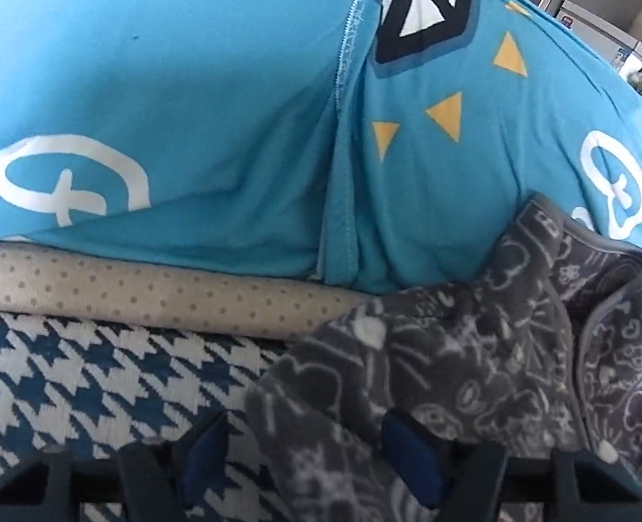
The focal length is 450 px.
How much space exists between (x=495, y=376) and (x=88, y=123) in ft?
0.664

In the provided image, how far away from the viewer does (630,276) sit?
24.3cm

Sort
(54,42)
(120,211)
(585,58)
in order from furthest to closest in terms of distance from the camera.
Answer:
1. (585,58)
2. (120,211)
3. (54,42)

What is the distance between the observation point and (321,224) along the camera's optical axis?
0.664 feet

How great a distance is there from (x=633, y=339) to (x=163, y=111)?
0.282 meters

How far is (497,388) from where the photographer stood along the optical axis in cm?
18.5

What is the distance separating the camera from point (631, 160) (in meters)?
0.223

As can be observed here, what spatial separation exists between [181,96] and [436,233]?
0.431ft

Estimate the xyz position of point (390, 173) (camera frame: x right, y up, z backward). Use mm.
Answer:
(30, 39, -196)

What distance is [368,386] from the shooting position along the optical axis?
6.51 inches

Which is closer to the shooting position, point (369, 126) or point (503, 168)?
point (369, 126)

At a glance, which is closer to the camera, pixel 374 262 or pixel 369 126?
pixel 369 126

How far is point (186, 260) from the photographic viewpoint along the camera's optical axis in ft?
0.641

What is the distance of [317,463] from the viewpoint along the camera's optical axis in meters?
0.139

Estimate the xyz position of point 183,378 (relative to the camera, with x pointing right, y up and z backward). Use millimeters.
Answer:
(-55, -46, -172)

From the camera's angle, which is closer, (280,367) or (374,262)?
(280,367)

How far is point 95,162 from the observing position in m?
0.168

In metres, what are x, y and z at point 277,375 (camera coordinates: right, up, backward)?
(-0.017, -0.044, -0.172)

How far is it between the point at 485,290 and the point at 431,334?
41mm

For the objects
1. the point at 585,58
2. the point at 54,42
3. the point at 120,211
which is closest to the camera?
the point at 54,42

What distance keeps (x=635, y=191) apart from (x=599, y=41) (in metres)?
1.717

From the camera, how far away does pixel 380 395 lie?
0.165m

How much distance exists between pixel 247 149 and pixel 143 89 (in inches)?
1.95
